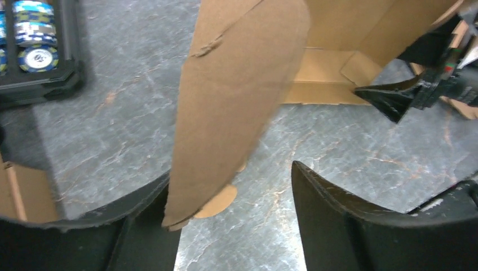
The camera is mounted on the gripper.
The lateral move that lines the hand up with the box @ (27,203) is 22.5 centimetres left.
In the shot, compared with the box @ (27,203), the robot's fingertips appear higher.
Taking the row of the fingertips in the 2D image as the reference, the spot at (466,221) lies below it.
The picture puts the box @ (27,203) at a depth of 25.5 centimetres.
